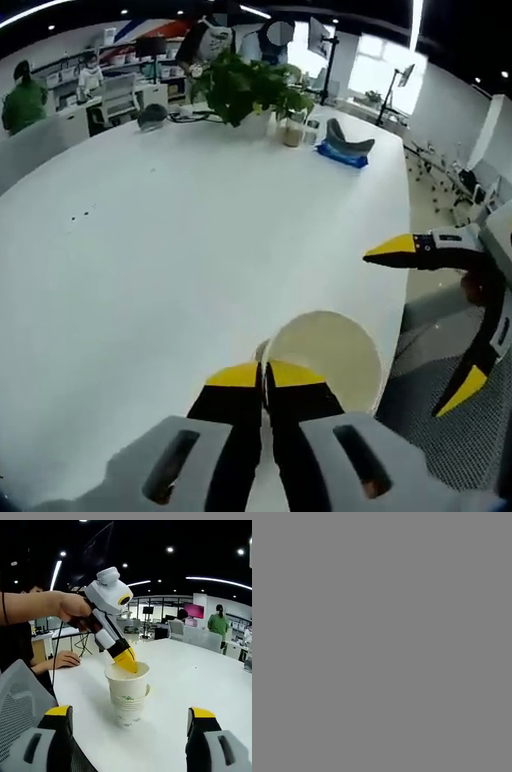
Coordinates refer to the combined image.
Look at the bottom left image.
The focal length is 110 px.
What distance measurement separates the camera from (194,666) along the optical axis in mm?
527

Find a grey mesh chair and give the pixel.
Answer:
[8, 698]

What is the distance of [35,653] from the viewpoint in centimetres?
129.9

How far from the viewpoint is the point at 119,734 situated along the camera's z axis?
0.18 meters

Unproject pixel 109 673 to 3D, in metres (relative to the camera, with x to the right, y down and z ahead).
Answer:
(-0.028, 0.045, 0.180)

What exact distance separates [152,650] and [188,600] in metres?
4.97

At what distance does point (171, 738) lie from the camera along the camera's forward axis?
0.16 meters

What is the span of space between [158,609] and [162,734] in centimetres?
544.0

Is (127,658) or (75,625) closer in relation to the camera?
(127,658)

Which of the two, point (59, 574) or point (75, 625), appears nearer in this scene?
point (75, 625)

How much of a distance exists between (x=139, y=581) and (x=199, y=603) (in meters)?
2.66

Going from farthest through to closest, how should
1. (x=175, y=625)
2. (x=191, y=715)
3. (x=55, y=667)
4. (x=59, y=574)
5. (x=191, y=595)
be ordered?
(x=191, y=595) > (x=59, y=574) > (x=175, y=625) > (x=55, y=667) > (x=191, y=715)

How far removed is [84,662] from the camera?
513 millimetres

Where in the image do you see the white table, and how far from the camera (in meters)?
(213, 677), 0.399 meters

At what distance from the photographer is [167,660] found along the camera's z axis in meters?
0.61

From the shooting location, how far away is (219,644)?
2.675 feet

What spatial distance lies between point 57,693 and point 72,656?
0.772 ft

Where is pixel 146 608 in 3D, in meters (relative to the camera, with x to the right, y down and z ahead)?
(0.777, -1.475, 4.115)

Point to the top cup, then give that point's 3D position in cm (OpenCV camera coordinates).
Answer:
(127, 683), at (0.2, 5.0, 14.4)

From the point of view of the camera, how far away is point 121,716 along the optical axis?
177 mm
